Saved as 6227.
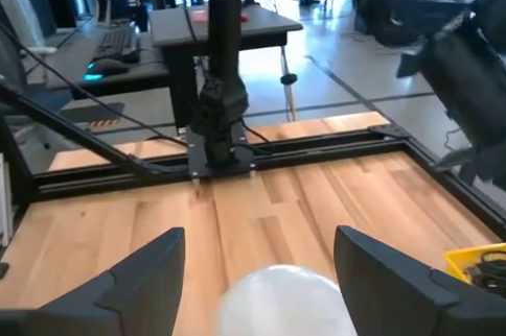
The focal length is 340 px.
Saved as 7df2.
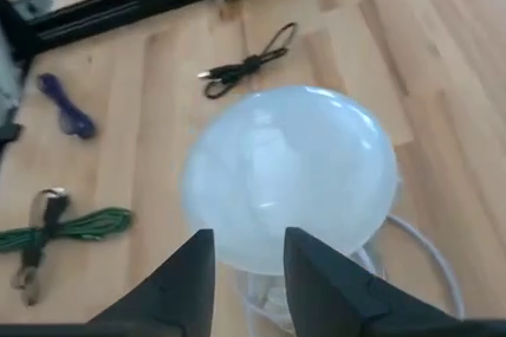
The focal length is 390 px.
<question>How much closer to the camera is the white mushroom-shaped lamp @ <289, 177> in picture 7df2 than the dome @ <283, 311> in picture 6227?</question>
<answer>2.4 inches</answer>
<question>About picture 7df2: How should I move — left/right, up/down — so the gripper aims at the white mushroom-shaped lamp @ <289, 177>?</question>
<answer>0.8 inches to the right, 0.1 inches up</answer>
